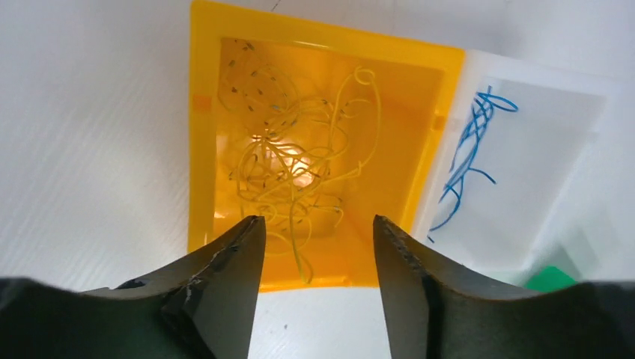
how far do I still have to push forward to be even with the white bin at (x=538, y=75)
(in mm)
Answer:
That'd be 69 mm.
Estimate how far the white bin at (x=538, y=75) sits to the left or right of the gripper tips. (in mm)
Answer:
Estimate: 114 mm right.
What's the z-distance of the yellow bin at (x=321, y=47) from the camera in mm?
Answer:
Approximately 127 mm.
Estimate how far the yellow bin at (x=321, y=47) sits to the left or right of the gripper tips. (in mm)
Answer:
My estimate is 1 mm right.
